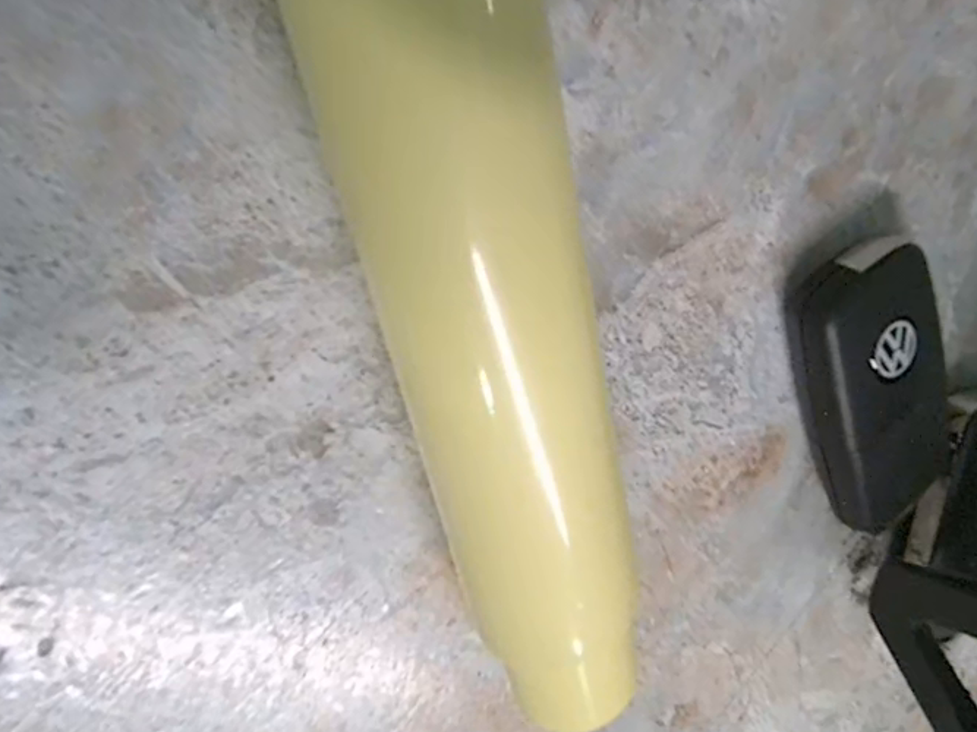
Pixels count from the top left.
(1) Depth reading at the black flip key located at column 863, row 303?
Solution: about 20.1 cm
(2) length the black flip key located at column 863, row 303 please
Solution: about 6.3 cm
